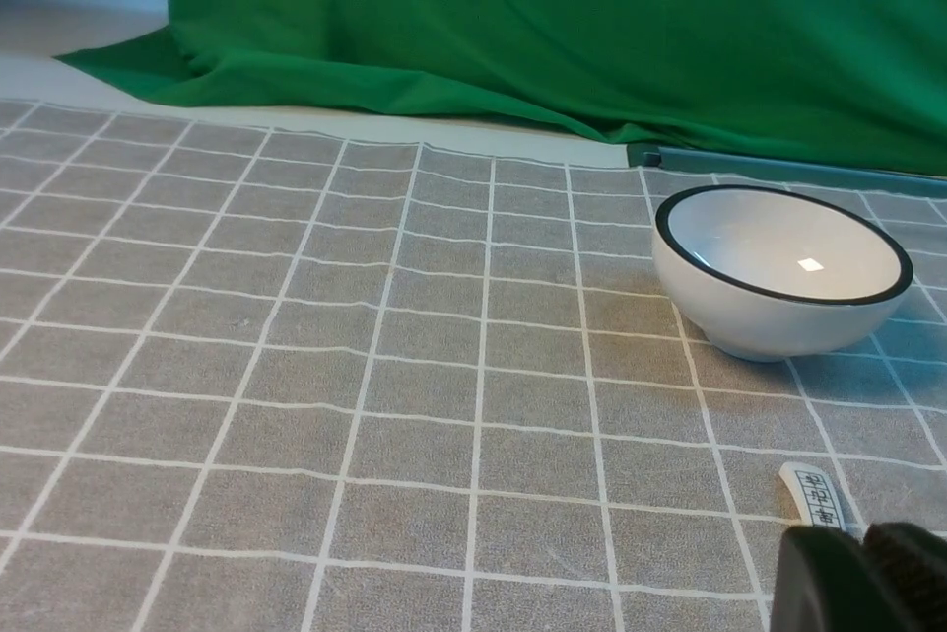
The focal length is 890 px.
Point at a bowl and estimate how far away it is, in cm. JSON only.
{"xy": [785, 274], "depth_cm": 44.5}
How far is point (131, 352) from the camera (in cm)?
38.2
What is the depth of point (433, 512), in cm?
32.3
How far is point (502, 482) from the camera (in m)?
0.339
